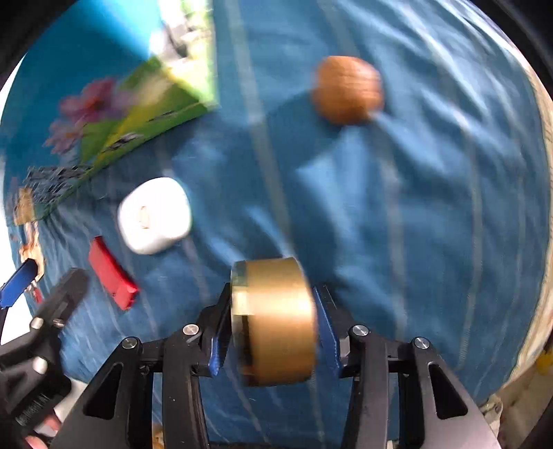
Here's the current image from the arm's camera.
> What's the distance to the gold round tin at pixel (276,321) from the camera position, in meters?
I'd estimate 0.079 m.
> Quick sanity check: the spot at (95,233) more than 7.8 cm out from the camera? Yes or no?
yes
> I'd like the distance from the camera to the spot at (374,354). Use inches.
Its depth is about 2.4 in.
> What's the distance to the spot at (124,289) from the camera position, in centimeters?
The camera is 14.5 cm from the spot at (124,289).
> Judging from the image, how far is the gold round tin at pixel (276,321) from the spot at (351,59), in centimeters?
Around 13.0 cm, point to point.
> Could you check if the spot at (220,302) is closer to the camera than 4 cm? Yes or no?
no
